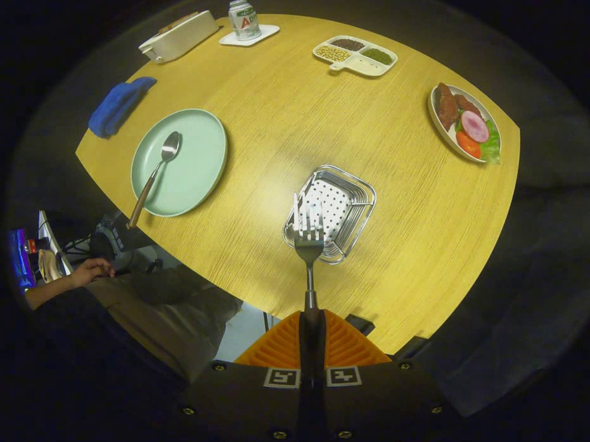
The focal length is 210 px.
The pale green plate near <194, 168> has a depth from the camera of 31.2 cm.
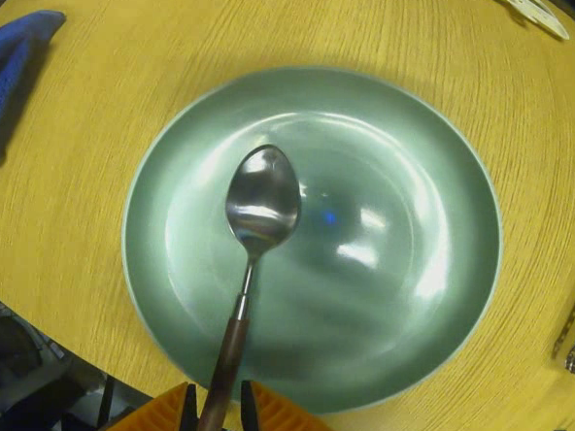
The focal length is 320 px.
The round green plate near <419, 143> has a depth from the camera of 17.1 cm.
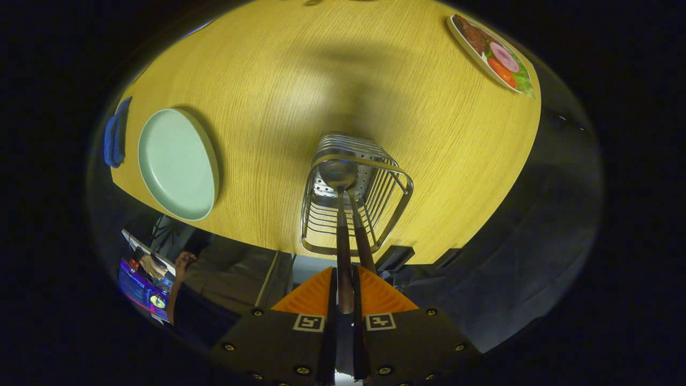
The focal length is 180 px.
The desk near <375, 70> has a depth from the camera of 14.1 cm.
